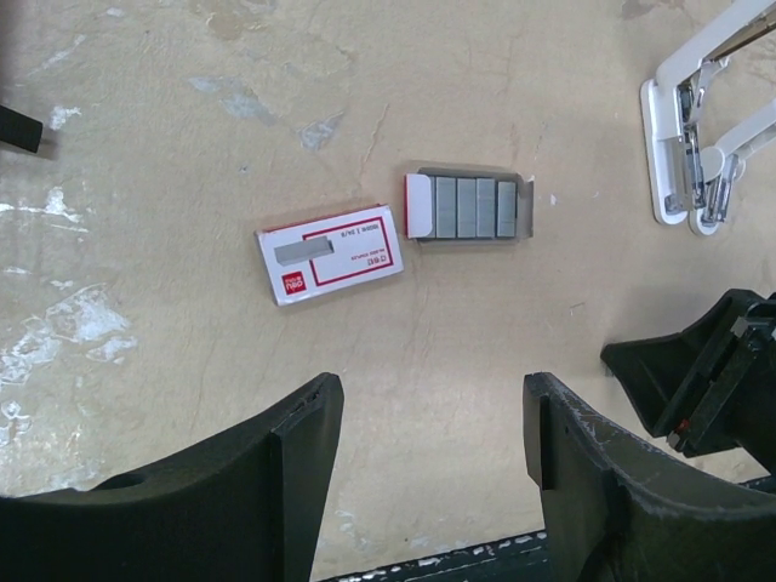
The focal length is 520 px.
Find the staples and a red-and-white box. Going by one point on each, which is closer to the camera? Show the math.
Staples: pixel (468, 206), depth ≈ 31.0 cm
Red-and-white box: pixel (330, 252), depth ≈ 26.4 cm
Depths: 26.4 < 31.0
Closer to the camera: red-and-white box
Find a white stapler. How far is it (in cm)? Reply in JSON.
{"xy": [669, 136], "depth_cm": 36.3}
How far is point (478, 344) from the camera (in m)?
0.33
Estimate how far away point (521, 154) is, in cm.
33.0
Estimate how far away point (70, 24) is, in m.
0.22
